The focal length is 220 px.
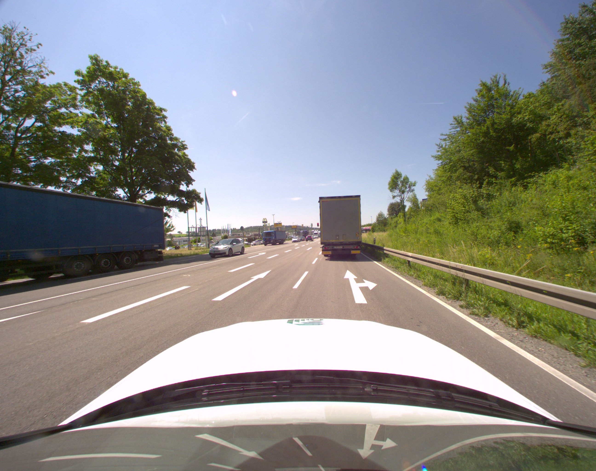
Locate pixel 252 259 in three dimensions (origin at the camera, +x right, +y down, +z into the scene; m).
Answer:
(-3.56, 1.77, 15.83)

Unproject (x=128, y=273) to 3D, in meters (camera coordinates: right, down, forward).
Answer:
(-8.84, 1.97, 11.34)

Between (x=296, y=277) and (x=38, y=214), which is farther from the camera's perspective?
(x=38, y=214)

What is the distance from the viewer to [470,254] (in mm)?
9309

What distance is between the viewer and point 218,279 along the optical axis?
8417 millimetres

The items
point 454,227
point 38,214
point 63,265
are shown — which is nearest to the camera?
point 38,214

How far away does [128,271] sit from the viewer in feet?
40.1

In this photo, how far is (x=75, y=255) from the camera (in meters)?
10.7

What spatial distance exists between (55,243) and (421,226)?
94.6 feet

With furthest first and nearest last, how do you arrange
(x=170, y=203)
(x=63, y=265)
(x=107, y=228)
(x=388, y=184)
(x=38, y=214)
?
1. (x=388, y=184)
2. (x=170, y=203)
3. (x=107, y=228)
4. (x=63, y=265)
5. (x=38, y=214)

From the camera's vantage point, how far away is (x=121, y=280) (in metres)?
9.14

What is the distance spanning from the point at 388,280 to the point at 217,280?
241 inches

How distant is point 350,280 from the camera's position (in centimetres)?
756

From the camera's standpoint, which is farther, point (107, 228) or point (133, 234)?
point (133, 234)

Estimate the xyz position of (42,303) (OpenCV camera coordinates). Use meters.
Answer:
(-6.82, 1.80, 5.85)

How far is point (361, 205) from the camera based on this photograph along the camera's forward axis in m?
13.5

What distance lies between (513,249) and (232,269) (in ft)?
39.9

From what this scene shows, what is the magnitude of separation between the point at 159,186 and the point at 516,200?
28658 mm

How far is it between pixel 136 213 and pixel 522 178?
28.2 m

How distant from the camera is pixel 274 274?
9.06 metres

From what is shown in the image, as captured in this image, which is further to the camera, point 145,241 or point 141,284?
point 145,241

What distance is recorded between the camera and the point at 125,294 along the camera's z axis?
21.5 feet

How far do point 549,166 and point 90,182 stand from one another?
35.6m
